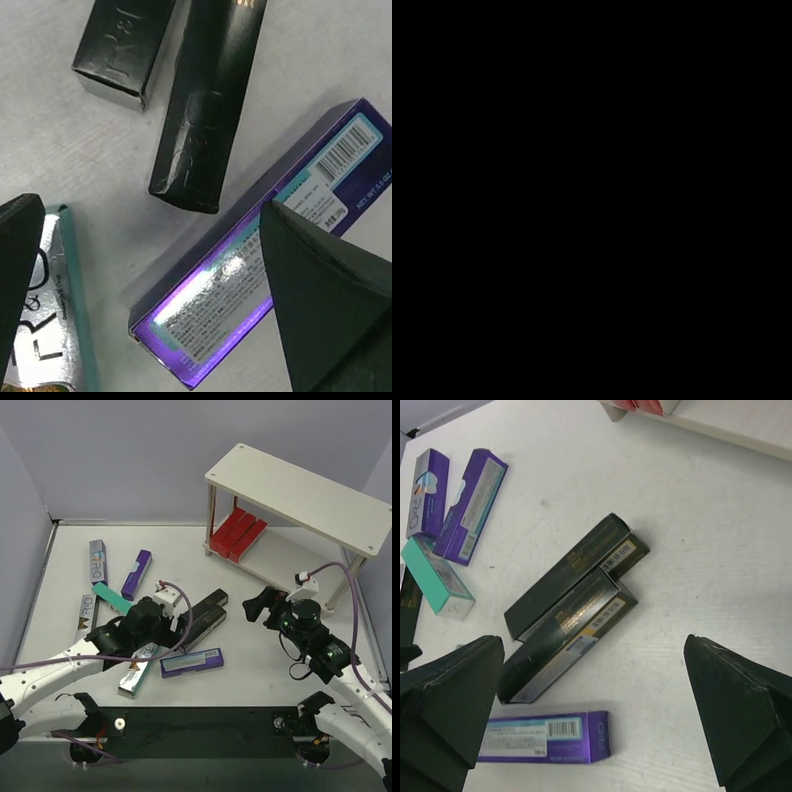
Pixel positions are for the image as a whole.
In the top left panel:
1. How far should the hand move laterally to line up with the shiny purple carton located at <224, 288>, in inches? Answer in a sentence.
The TCP must translate sideways to align with the shiny purple carton located at <224, 288>, by 1.5 inches to the right.
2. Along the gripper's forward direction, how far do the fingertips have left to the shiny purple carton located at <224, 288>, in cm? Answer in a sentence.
The approach-axis offset between the TCP and the shiny purple carton located at <224, 288> is 1.3 centimeters.
